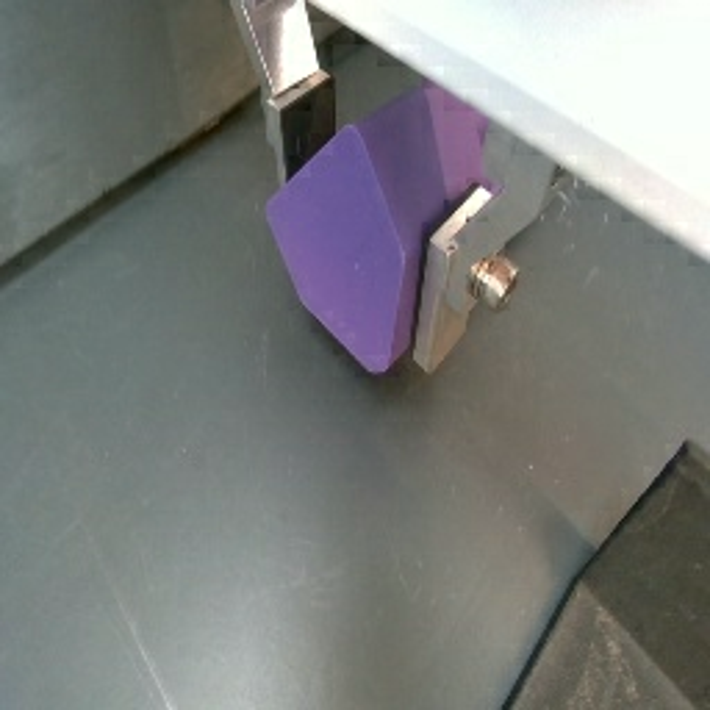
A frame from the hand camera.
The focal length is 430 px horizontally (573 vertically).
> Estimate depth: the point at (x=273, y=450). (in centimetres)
14.8
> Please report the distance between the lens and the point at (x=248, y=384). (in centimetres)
15.9
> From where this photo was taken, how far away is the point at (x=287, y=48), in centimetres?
12.7
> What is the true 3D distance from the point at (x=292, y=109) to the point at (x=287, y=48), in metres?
0.013
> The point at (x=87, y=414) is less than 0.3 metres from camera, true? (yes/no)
yes
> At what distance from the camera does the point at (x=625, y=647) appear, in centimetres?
11.6
